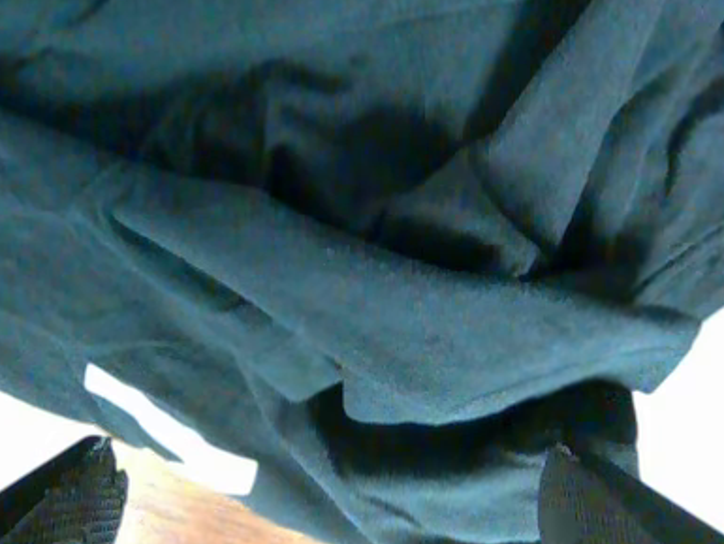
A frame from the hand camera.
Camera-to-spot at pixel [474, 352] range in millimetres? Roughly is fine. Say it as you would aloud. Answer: one hundred seventy-six millimetres
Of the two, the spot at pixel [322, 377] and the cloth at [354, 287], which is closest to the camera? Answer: the cloth at [354, 287]
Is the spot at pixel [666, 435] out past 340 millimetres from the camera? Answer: no
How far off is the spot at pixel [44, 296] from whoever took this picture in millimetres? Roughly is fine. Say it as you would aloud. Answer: two hundred forty-four millimetres
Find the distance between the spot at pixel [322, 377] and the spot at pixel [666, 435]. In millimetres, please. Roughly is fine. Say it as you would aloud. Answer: one hundred thirty-eight millimetres
